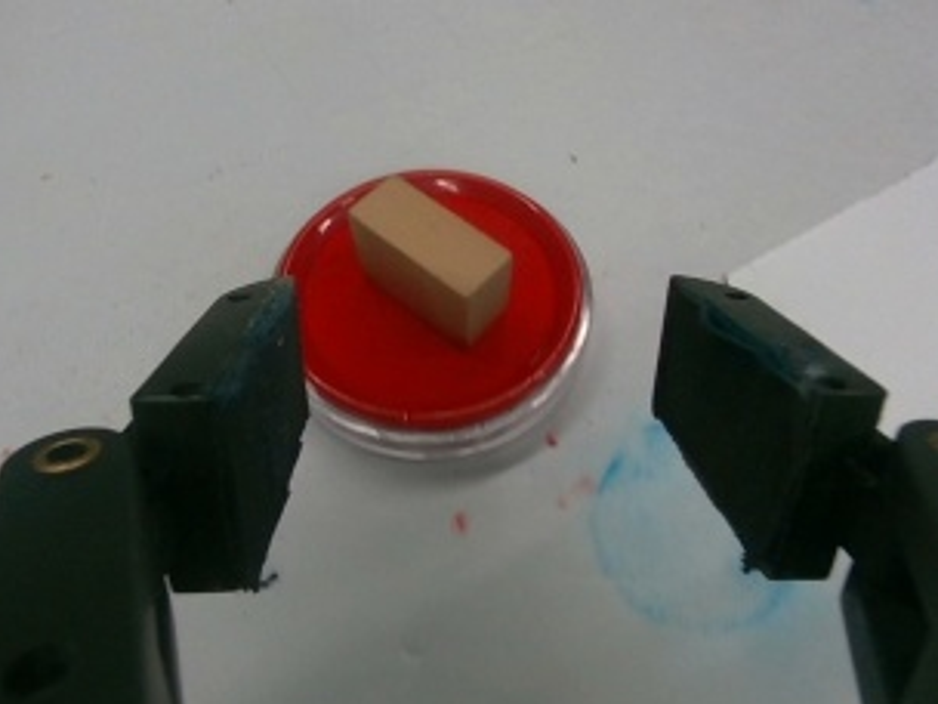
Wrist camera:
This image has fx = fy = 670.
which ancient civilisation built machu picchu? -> the inca
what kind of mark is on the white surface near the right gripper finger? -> a faint blue ring-shaped stain
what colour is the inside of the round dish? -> the inside of the dish is bright red.
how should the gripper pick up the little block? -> gently, by its two long sides
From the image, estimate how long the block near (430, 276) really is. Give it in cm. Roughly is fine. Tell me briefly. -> Taking its longest dimension, the block near (430, 276) measures about 4 centimetres.
